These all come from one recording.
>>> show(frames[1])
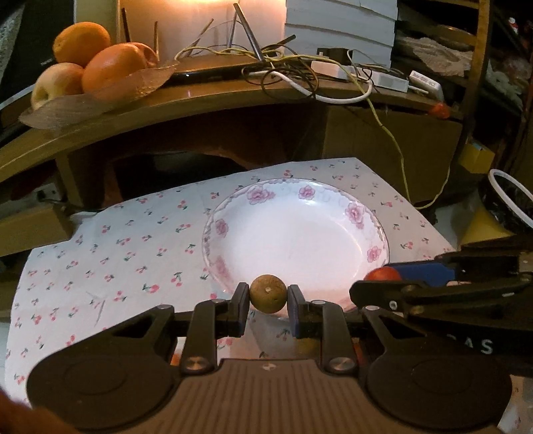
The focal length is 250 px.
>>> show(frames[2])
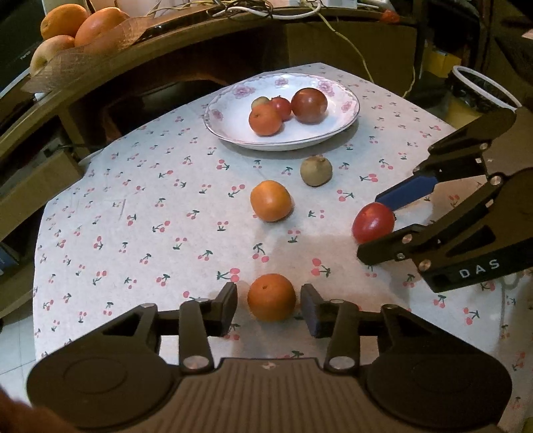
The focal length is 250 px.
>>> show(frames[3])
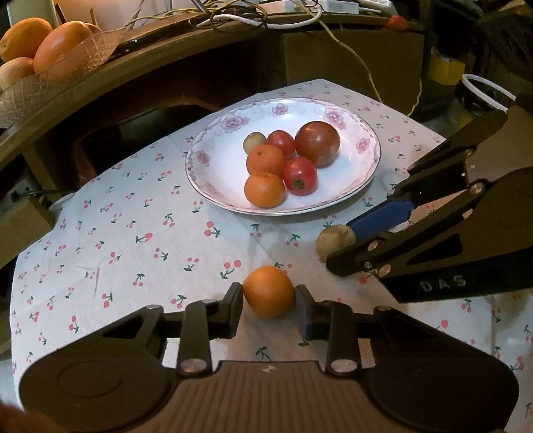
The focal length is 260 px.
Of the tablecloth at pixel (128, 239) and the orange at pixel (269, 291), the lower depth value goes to the orange.
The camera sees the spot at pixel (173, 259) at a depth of 201 mm.
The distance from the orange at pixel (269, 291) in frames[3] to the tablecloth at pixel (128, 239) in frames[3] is 156 mm.
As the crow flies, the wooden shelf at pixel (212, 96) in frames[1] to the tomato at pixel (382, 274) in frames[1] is 269 mm.
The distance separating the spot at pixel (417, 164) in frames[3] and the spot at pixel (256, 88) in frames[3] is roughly 395 mm.
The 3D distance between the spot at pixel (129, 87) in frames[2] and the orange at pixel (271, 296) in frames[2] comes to 447 mm.
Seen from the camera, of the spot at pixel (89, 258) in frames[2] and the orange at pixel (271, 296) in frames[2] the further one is the spot at pixel (89, 258) in frames[2].
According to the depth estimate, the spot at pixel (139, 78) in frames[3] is 365 mm from the camera.
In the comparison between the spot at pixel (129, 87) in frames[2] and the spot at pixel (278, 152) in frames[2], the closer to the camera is the spot at pixel (278, 152) in frames[2].
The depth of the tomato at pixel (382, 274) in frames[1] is 146 mm.
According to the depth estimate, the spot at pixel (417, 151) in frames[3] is 251 mm from the camera.
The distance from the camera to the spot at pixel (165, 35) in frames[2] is 261 mm.
